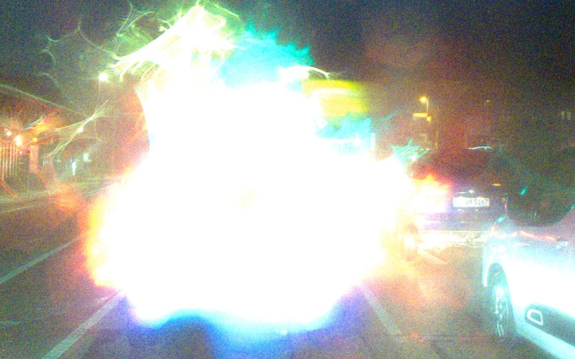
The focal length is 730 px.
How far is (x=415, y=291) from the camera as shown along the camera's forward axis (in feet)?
28.7

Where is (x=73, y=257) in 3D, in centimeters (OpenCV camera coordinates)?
(-326, 113, 1117)

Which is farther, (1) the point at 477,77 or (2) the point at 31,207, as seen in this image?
(1) the point at 477,77

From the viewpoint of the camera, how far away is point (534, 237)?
18.0 feet

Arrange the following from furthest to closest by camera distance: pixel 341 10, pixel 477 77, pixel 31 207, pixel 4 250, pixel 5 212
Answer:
pixel 341 10
pixel 477 77
pixel 31 207
pixel 5 212
pixel 4 250

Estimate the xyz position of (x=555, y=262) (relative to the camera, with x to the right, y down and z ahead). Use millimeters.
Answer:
(1838, 543, 5064)

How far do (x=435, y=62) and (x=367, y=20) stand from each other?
5.24m

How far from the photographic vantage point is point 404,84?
4539cm

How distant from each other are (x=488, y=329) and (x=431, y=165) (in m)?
4.39

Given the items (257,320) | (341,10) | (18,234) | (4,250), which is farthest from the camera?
(341,10)

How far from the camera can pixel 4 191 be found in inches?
1141

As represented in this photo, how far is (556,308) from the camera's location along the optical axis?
4820mm

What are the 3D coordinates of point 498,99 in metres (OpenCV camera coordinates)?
(10.69, -3.88, 37.19)

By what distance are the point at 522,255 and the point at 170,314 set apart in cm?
276

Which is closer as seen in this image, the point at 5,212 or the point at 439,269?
the point at 439,269

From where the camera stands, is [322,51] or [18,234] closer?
[18,234]

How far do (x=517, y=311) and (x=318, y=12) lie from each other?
44459 millimetres

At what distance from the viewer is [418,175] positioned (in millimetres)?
10794

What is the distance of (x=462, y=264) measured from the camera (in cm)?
1079

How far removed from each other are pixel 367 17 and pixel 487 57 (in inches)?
501

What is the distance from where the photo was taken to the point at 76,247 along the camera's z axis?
12390mm

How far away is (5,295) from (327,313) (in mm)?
4384

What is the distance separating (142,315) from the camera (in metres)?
5.43
